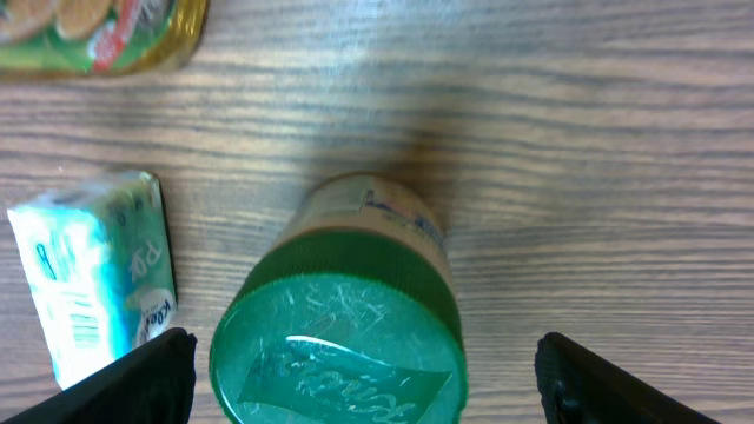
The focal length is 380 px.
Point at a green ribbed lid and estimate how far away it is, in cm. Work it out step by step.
Location: (336, 352)
Opposite edges: (218, 326), (460, 326)
Size in the image = 460 − 218 = 242 px
True size ≈ 5.7 cm
Depth = focal length × true size / size in the image = 380 × 5.7 / 242 = 9.0 cm
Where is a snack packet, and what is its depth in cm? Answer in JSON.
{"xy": [66, 37], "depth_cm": 9.5}
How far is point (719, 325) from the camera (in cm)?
17.5
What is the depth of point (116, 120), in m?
0.162
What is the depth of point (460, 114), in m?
0.151
